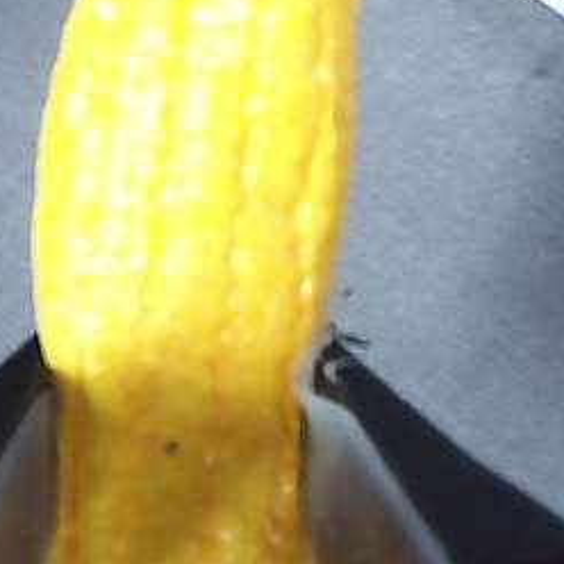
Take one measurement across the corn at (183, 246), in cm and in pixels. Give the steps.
Actual size ≈ 3.4 cm
Endpoints: (36, 235), (333, 258)
Size in the image = √((333 - 36)² + (258 - 235)²) = 298 px
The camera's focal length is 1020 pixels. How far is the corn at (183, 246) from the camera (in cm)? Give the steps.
Depth = focal length × actual size / size in the image = 1020 × 3.4 / 298 = 11.6 cm
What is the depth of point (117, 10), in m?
0.114
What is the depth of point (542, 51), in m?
0.386
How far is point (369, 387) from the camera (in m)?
0.113
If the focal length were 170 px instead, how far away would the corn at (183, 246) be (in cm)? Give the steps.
Depth = focal length × actual size / size in the image = 170 × 3.4 / 298 = 1.9 cm
